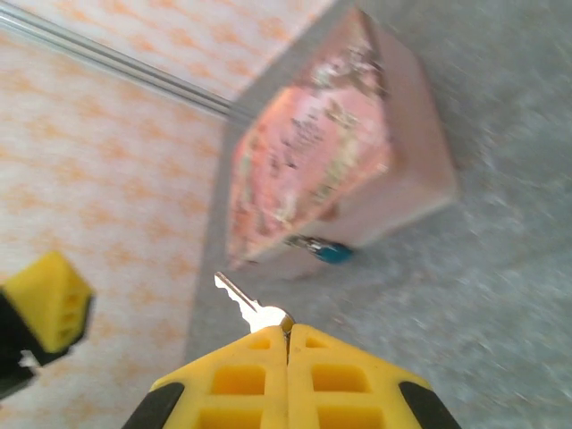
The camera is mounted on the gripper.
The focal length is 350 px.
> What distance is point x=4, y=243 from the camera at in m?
0.609
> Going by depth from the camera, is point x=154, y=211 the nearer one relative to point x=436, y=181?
nope
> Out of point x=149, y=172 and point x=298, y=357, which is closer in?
point x=298, y=357
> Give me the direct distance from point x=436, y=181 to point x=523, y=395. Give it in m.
0.143
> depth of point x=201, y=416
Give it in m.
0.059
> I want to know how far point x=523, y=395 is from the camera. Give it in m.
0.204
